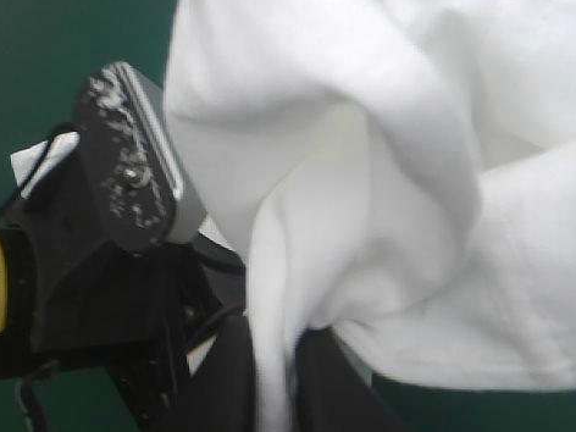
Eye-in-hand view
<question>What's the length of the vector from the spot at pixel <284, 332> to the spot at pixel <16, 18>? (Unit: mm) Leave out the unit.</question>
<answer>623</answer>
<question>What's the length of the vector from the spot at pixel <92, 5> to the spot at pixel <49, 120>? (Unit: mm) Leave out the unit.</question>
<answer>110</answer>
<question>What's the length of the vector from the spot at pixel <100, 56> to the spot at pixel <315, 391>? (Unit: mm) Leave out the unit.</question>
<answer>476</answer>
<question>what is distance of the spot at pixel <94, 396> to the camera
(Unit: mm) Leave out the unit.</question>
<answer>412</answer>
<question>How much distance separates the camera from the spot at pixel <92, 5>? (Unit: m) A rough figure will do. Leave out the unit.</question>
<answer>0.53</answer>
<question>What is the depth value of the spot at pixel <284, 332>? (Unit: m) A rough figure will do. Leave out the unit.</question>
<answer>0.10</answer>
